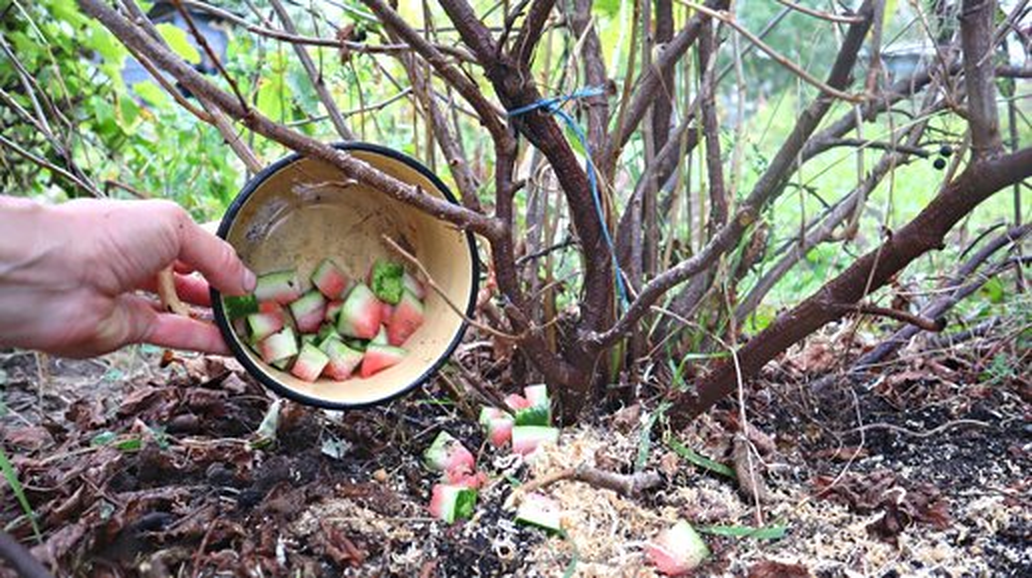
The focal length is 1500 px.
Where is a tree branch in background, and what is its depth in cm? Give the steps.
Pixel: (939, 305)
Opposite edges: (817, 393), (1031, 225)
Apparent span = sqrt((1031 - 817)^2 + (393 - 225)^2) = 272 px
Physical span ≈ 22.8 cm
Depth = focal length * physical span / apparent span = 1500 * 22.8 / 272 = 125.7 cm
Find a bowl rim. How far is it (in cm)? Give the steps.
Pixel: (263, 373)
Opposite edges: (285, 397), (401, 153)
Apparent span = sqrt((401 - 285)^2 + (397 - 153)^2) = 270 px
Physical span ≈ 18.1 cm
Depth = focal length * physical span / apparent span = 1500 * 18.1 / 270 = 100.6 cm
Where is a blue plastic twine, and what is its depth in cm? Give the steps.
Pixel: (589, 163)
Opposite edges: (559, 97), (627, 303)
Apparent span = sqrt((627 - 559)^2 + (303 - 97)^2) = 217 px
Physical span ≈ 14.4 cm
Depth = focal length * physical span / apparent span = 1500 * 14.4 / 217 = 99.5 cm
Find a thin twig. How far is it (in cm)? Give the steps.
Pixel: (593, 481)
Opposite edges: (513, 491), (661, 479)
Apparent span = sqrt((661 - 513)^2 + (491 - 479)^2) = 148 px
Physical span ≈ 9.8 cm
Depth = focal length * physical span / apparent span = 1500 * 9.8 / 148 = 99.3 cm
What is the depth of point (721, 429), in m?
1.124
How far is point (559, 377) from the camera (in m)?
1.106
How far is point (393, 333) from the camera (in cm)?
111.2
